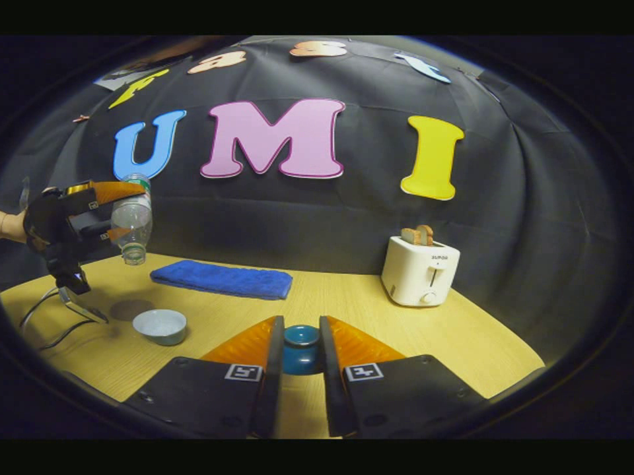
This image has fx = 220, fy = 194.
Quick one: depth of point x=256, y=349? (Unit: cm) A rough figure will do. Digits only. 9
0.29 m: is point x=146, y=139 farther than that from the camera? Yes.
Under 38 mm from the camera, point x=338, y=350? No.
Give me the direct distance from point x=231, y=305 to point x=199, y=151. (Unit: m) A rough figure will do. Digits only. 0.52
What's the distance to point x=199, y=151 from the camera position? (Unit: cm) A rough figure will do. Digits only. 52
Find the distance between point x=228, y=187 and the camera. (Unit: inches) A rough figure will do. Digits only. 22
